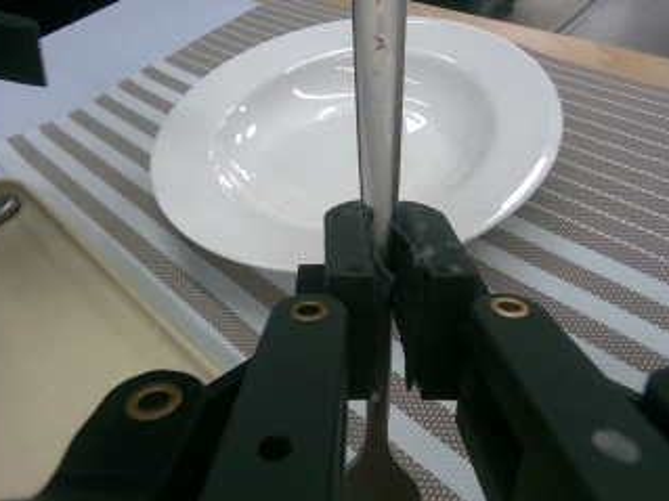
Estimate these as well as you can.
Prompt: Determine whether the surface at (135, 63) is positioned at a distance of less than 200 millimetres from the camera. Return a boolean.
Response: false

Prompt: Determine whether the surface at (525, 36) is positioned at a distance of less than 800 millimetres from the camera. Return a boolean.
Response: true

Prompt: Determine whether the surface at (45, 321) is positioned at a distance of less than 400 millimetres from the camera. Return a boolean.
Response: true

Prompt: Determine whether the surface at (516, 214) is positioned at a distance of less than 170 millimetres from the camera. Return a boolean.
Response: false

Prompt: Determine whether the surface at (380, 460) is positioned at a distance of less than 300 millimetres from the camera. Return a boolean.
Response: true

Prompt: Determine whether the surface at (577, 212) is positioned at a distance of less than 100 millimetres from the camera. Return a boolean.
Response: false

